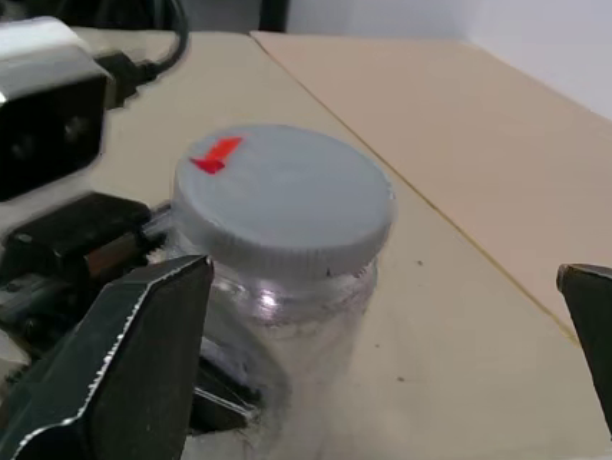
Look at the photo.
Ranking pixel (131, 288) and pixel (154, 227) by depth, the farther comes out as pixel (154, 227).
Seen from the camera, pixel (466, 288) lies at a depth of 14.6 inches.
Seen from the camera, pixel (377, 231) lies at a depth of 5.3 inches.
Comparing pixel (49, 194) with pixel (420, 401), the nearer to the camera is pixel (49, 194).
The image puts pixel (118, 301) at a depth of 2.9 inches.
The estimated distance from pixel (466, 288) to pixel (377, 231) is 10.1 inches.
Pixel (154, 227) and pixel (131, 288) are 4.6 inches apart.
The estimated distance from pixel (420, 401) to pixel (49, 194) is 7.9 inches.
